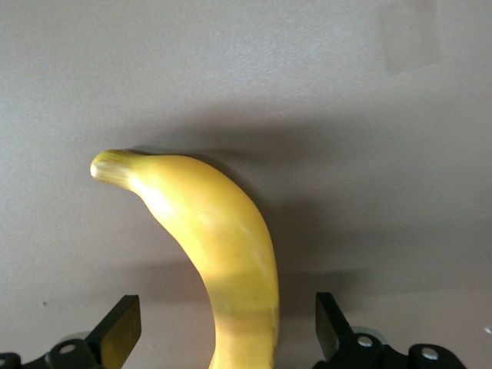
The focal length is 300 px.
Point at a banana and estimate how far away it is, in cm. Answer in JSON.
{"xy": [202, 207], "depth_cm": 12.9}
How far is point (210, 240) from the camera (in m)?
0.130
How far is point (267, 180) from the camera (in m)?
0.152
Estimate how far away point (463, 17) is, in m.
0.126
